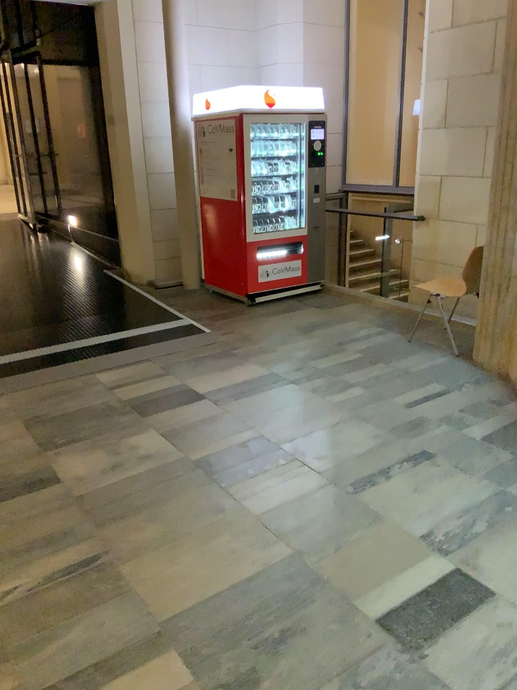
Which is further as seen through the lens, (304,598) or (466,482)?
(466,482)

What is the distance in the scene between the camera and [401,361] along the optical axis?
423 cm

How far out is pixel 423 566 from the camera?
220 centimetres

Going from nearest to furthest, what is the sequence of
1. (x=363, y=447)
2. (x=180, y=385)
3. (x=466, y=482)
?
(x=466, y=482), (x=363, y=447), (x=180, y=385)

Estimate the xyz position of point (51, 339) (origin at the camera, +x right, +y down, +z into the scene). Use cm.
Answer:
(-172, 2, 478)

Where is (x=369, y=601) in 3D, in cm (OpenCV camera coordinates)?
(40, 94, 204)

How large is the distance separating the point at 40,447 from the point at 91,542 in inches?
37.6

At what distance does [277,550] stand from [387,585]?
17.9 inches

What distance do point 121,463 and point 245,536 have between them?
89 cm

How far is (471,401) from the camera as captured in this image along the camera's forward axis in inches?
140

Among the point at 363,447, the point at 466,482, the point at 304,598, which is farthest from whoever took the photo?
the point at 363,447

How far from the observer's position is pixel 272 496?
2684mm

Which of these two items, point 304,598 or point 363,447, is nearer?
point 304,598

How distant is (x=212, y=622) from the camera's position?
1968mm

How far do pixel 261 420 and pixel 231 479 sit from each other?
2.13 ft

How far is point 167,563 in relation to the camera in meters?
2.26

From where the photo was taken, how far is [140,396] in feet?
12.5

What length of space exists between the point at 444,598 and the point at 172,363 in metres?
2.74

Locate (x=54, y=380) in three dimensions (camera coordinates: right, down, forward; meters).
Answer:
(-1.45, 0.30, 4.08)

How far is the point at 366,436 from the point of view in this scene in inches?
126

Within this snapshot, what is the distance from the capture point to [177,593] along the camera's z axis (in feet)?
6.91

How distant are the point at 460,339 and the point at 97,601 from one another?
136 inches
